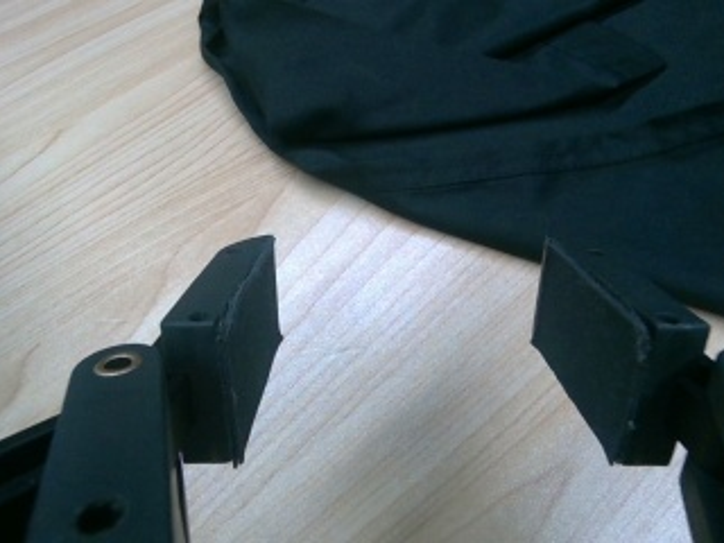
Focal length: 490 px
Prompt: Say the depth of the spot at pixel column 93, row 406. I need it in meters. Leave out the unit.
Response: 0.063

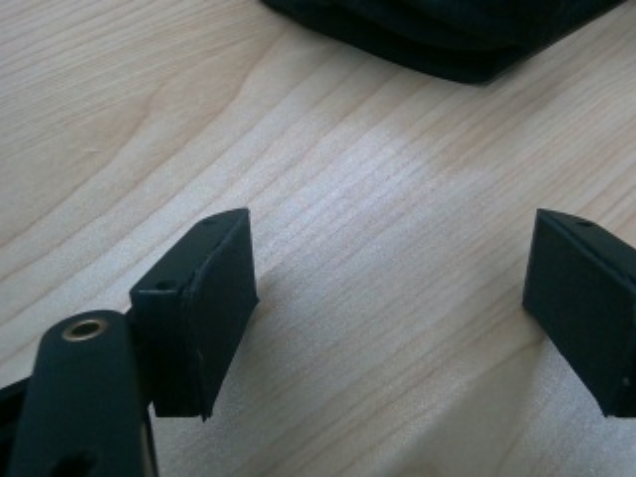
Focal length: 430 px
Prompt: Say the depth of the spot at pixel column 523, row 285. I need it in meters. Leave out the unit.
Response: 0.102

